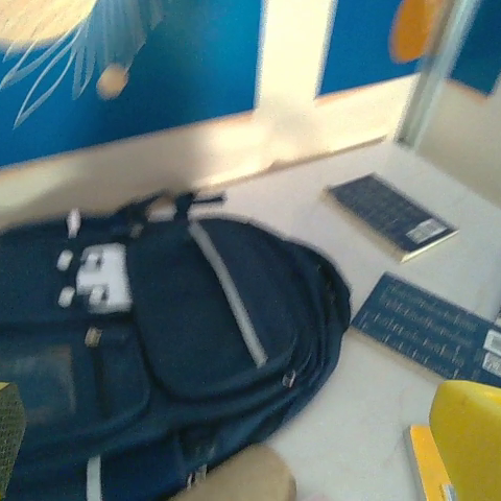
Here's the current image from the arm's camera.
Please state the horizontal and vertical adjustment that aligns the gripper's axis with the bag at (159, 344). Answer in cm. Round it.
Left: 6 cm, then down: 20 cm.

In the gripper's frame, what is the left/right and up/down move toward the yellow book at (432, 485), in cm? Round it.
Right: 20 cm, then down: 29 cm.

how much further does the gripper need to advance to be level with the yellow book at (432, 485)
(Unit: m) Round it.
~0.18 m.

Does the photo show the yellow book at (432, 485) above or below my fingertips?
Below.

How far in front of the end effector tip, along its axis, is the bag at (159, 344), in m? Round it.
~0.27 m.

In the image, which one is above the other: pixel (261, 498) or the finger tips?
The finger tips.

